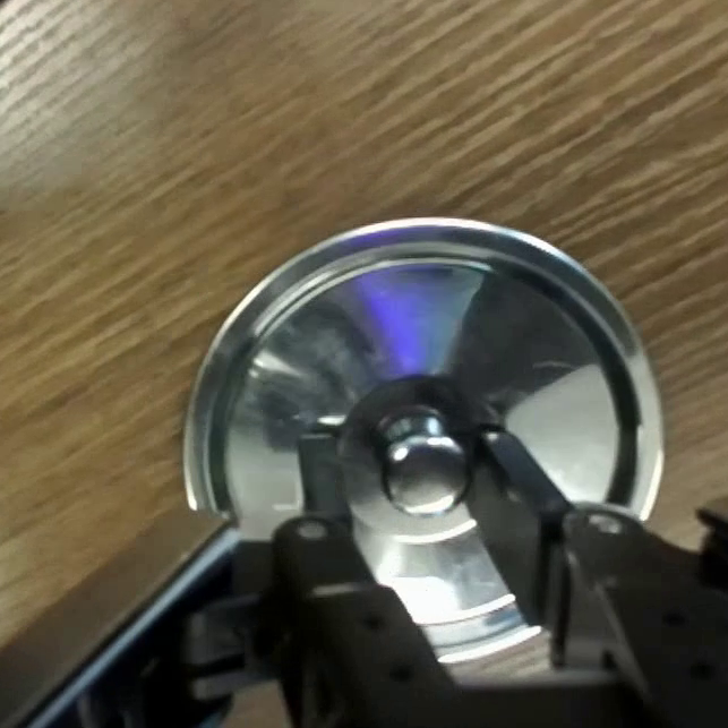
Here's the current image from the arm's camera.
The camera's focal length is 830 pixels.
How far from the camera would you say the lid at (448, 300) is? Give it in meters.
0.158

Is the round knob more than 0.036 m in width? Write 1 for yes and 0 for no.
0

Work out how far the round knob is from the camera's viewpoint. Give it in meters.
0.158

